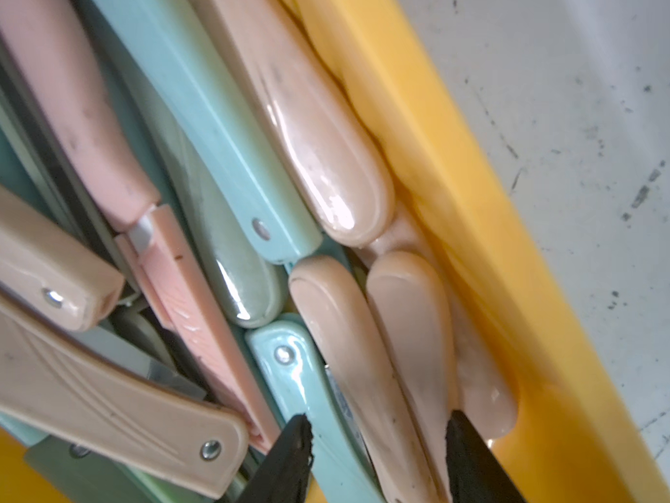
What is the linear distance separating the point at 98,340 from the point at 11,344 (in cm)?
1.7

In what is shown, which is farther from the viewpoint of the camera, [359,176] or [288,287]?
[288,287]

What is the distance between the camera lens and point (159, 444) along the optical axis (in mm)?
100

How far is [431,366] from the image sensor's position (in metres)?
0.092

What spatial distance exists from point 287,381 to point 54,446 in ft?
0.216

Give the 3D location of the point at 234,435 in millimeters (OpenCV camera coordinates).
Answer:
(-30, 53, 106)

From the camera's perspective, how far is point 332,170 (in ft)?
0.264

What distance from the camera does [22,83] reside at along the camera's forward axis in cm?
8.5

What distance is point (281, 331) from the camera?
0.107 metres

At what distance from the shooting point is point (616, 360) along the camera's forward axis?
0.109 m

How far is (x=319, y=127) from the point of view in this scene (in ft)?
0.257

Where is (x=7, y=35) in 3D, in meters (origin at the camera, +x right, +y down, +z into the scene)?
(-0.072, -0.045, 0.081)

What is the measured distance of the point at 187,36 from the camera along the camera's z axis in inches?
2.86

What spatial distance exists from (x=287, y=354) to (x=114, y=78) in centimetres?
8.5

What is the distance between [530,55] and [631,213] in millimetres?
58

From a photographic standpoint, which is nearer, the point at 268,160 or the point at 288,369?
the point at 268,160

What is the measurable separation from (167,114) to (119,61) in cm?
1.5

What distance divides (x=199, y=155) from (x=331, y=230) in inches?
1.44

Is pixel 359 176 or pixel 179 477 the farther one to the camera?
pixel 179 477

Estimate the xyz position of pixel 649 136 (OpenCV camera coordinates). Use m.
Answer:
(0.097, -0.033, 0.089)

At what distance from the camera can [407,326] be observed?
91mm
